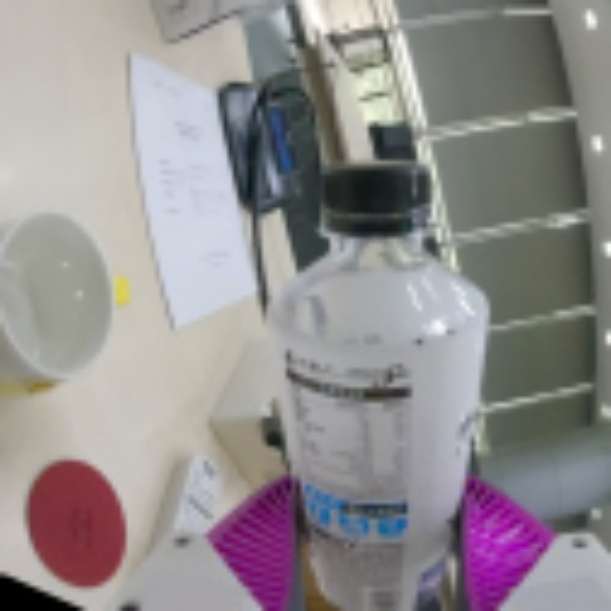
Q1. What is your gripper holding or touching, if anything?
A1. A bottle with a black cap

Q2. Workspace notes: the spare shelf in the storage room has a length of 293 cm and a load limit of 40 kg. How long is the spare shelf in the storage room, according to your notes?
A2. The spare shelf is 293 cm long.

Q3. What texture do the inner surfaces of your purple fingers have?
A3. They have a pattern of thin parallel ridges.

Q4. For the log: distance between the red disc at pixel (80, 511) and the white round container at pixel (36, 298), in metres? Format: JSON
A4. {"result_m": 0.14}

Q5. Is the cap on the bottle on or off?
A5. It's on

